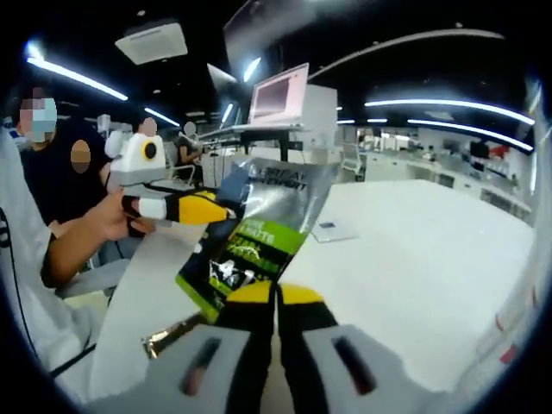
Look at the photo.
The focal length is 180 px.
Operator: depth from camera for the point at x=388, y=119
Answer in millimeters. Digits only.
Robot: 4502
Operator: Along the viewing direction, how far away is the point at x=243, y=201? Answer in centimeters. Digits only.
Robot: 17
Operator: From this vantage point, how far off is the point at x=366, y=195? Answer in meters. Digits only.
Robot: 0.44
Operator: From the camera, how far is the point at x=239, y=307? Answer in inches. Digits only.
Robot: 3
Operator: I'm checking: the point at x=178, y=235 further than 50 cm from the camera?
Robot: no
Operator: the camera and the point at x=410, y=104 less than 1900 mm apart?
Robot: no
